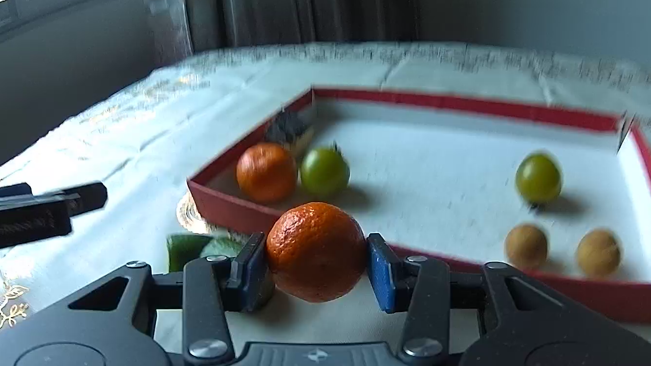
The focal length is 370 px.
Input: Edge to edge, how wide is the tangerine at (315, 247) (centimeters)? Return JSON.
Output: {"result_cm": 3}
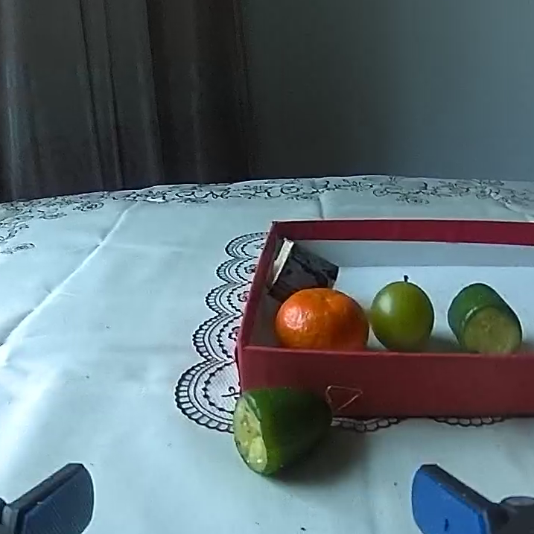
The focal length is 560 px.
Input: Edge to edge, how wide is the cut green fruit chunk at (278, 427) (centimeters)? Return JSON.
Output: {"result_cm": 4}
